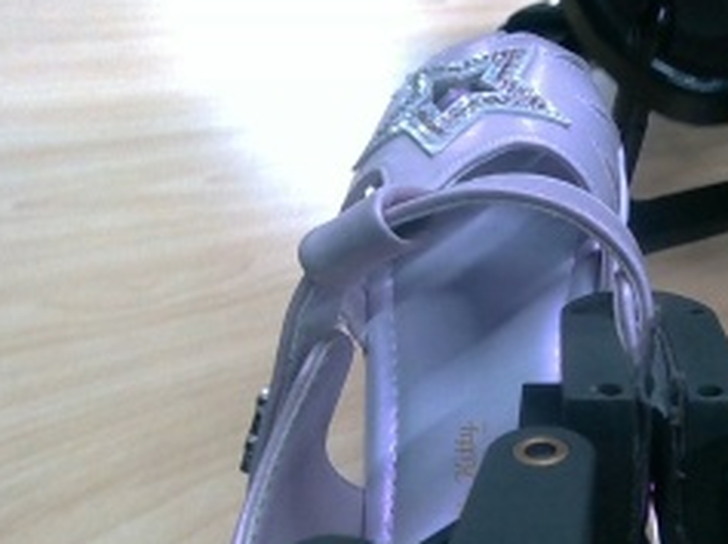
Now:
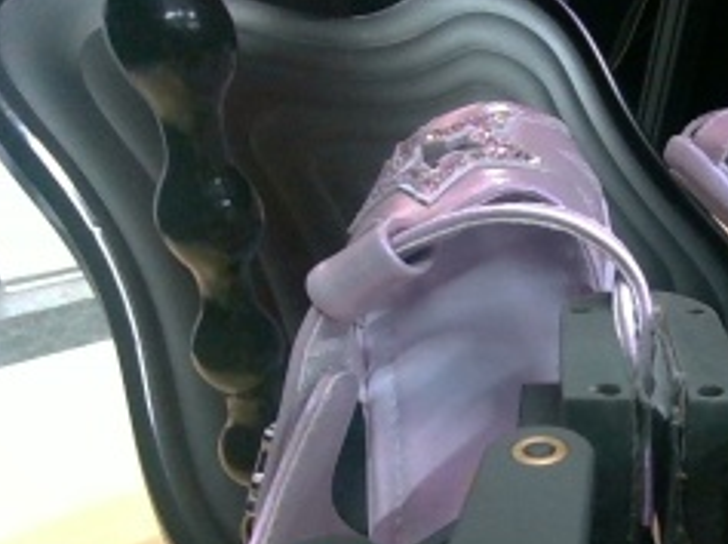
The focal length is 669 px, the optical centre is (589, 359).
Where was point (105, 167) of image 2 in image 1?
out of view
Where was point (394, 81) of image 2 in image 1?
out of view
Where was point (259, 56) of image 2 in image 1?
out of view
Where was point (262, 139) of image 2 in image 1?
out of view
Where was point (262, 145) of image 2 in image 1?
out of view
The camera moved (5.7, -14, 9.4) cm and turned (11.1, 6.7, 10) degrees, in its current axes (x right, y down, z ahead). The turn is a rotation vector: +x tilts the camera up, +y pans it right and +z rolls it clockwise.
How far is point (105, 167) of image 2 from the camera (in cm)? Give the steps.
In image 1: out of view, so can't triangulate
Depth by eye ≈ 22.6 cm
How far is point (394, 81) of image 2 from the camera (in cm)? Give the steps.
In image 1: out of view, so can't triangulate
Depth by eye ≈ 30.7 cm
